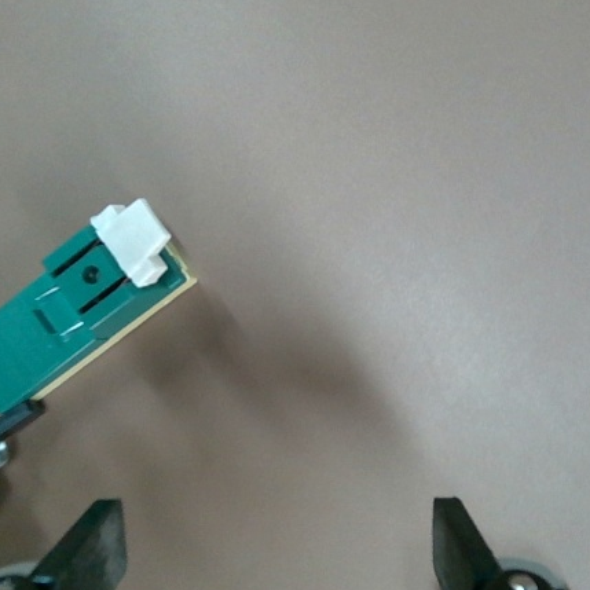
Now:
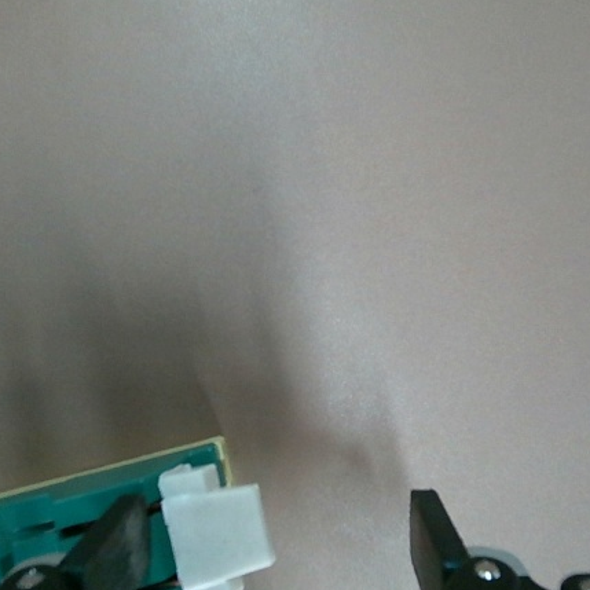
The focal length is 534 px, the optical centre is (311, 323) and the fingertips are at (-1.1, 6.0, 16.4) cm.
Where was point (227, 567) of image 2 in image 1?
[144, 249]
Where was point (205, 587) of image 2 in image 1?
[137, 267]
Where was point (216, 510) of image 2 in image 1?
[127, 221]
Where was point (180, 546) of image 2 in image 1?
[115, 250]
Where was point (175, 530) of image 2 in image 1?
[109, 243]
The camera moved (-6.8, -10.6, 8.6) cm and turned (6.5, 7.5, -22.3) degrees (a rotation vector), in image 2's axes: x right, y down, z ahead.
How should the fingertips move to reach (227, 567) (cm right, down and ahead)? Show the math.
In image 1: (144, 249)
Lens distortion: small
Without the rotation = (144, 249) rotated by (-6.5, -7.5, 22.3) degrees = (100, 233)
Shift in y = 233 - 567 = -334 px
Pixels from centre = 233 - 323 = -90 px
Depth = (focal length × move down - pixels from centre × move ahead) / shift = (534 × (-10.6) - (-90) × 8.6) / (-334) = (-5660.4 - (-774)) / (-334) = -4886.4 / (-334) = 14.6 cm
Right of the camera = (x - centre x) × depth / focal length = (227 - 311) × 14.6 / 534 = -2.3 cm
Down from the camera = (y - centre y) × depth / focal length = (567 - 323) × 14.6 / 534 = 6.7 cm
From the fingertips = (right, down, depth) - fingertips = (-2.3, 6.7, 14.6) - (-1.1, 6.0, 16.4) = (-1.2, 0.7, -1.8) cm
Between the fingers? yes
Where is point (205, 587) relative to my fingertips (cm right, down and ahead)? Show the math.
In image 1: (137, 267)
Lens distortion: small
Without the rotation = (137, 267) rotated by (-6.5, -7.5, 22.3) degrees = (85, 247)
Shift in y = 247 - 587 = -340 px
Pixels from centre = 247 - 323 = -76 px
Depth = (focal length × move down - pixels from centre × move ahead) / shift = (534 × (-10.6) - (-76) × 8.6) / (-340) = (-5660.4 - (-653.6)) / (-340) = -5006.8 / (-340) = 14.7 cm
Right of the camera = (x - centre x) × depth / focal length = (205 - 311) × 14.7 / 534 = -2.9 cm
Down from the camera = (y - centre y) × depth / focal length = (587 - 323) × 14.7 / 534 = 7.3 cm
From the fingertips = (right, down, depth) - fingertips = (-2.9, 7.3, 14.7) - (-1.1, 6.0, 16.4) = (-1.8, 1.3, -1.7) cm
Between the fingers? maybe
